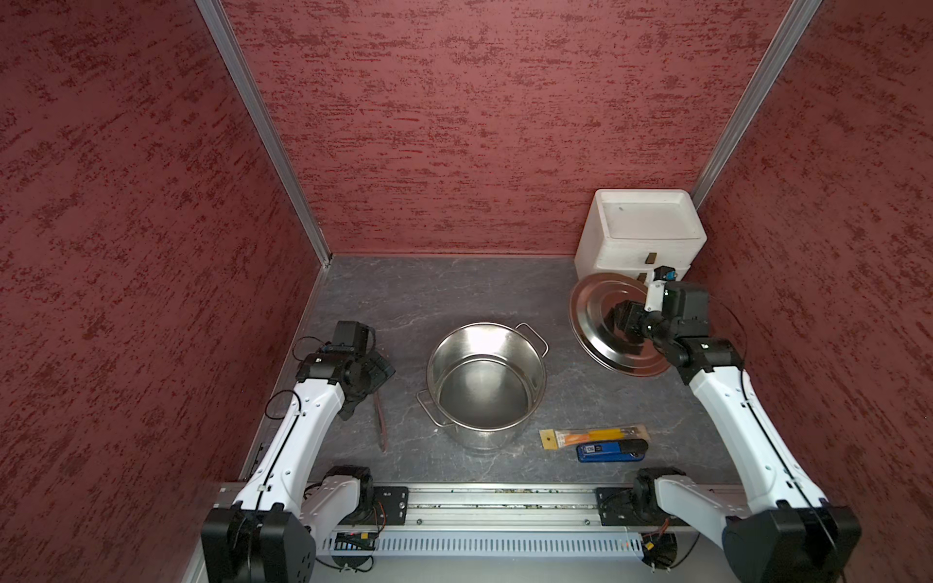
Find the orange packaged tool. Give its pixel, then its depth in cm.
(551, 440), 83.5 cm
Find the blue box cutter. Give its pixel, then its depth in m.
(620, 450), 0.787 m
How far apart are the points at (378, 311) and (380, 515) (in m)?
0.54
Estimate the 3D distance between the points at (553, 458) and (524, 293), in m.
0.50
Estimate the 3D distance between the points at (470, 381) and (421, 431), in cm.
17.6
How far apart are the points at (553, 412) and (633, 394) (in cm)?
22.2
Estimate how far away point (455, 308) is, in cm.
109.1
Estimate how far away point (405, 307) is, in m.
1.09
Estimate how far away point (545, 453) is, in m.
0.83
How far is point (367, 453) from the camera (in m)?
0.82
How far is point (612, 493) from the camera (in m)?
0.76
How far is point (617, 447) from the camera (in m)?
0.80
